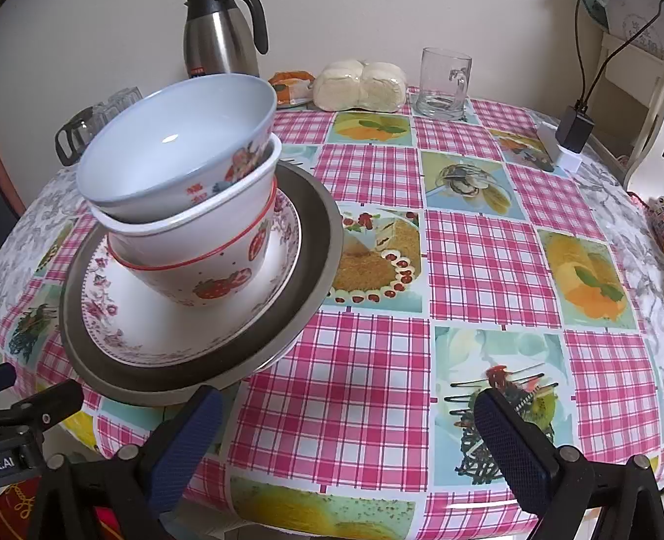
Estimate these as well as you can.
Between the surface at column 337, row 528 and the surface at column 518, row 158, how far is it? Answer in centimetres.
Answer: 46.9 centimeters
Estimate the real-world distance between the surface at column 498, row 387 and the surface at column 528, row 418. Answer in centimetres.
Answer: 3.3 centimeters
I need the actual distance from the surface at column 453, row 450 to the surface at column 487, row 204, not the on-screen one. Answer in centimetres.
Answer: 25.0 centimeters
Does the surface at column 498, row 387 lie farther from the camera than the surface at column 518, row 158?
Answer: no
